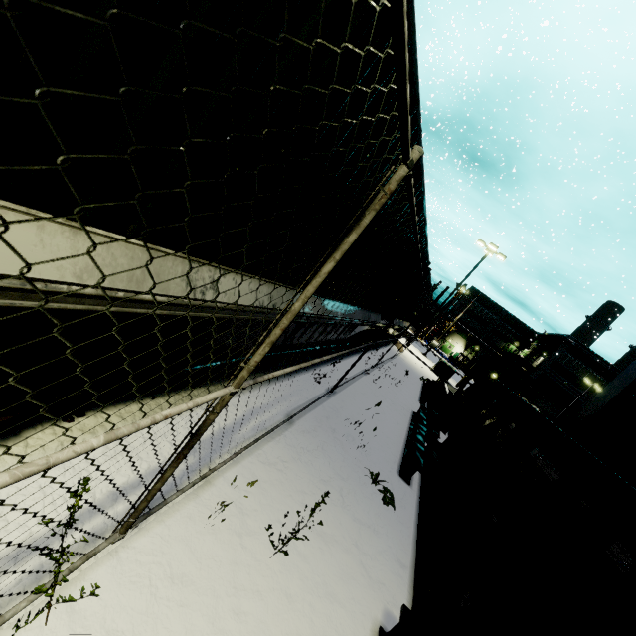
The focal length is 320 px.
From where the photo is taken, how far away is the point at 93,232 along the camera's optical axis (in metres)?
1.61

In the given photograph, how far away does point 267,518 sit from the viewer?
3.25 m

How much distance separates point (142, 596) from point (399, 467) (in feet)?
17.2

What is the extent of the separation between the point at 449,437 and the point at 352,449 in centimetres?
360

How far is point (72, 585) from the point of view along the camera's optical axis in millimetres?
1919

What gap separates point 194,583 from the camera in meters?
2.35

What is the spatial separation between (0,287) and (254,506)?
292 cm

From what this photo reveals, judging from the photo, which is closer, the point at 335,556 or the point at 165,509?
the point at 165,509

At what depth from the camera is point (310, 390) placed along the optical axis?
6.26 meters

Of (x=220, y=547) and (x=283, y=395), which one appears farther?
(x=283, y=395)

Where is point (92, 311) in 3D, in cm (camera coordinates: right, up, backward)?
(-121, 3, -171)

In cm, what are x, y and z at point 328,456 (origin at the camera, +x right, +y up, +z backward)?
(16, -217, -497)

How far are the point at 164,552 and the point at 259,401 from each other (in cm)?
232

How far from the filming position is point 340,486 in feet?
14.8

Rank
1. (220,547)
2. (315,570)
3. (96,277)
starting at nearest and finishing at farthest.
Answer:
1. (96,277)
2. (220,547)
3. (315,570)

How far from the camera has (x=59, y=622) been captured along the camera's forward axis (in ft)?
5.80

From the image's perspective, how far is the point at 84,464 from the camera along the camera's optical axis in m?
2.35

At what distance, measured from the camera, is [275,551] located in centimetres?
301

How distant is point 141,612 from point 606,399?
13.2m

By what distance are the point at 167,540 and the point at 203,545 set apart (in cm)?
31

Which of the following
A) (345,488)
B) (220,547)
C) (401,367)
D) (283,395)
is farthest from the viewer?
(401,367)

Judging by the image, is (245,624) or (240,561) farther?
(240,561)

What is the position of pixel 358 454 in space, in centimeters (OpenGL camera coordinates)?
(71, -243, -564)
